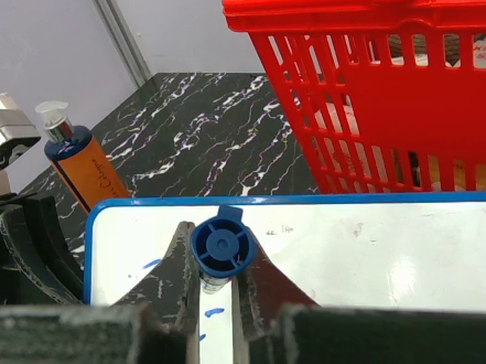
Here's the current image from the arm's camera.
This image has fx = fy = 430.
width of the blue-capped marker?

Looks like 14 mm.

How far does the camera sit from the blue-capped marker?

Estimated at 99 mm.

